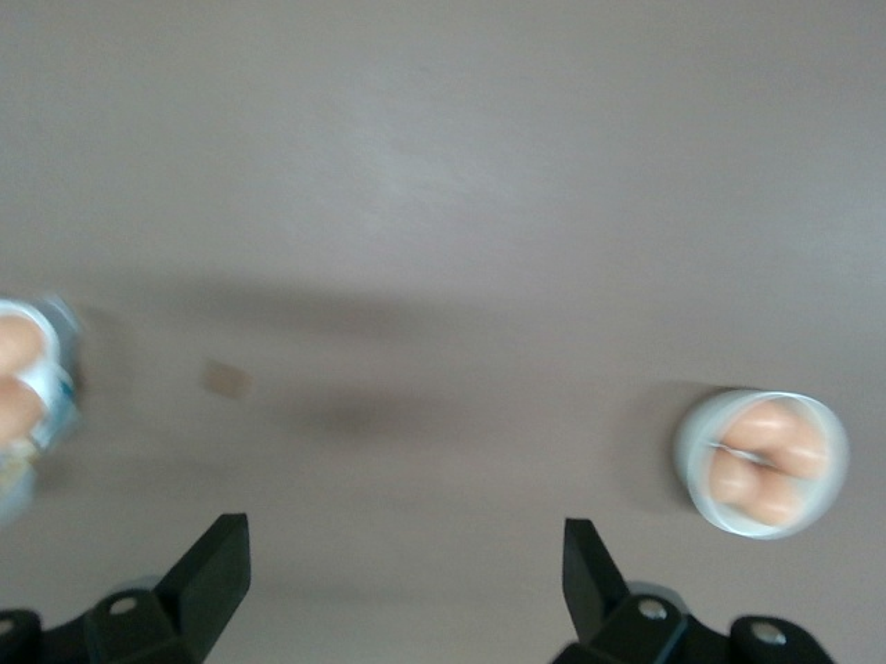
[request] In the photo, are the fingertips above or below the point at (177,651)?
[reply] above
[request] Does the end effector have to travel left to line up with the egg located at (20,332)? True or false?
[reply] true
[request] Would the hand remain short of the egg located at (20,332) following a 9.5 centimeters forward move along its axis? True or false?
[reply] true
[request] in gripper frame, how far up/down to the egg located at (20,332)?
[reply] up 4.0 centimeters
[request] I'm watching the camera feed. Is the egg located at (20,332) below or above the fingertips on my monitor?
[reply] above
